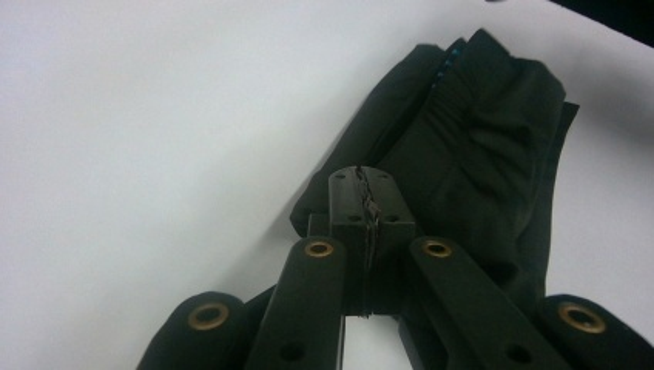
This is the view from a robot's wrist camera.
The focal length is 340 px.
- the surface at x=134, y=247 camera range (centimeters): 16.5
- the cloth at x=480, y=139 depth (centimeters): 20.1
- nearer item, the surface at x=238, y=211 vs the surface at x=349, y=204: surface at x=349, y=204
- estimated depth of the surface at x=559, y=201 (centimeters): 21.5
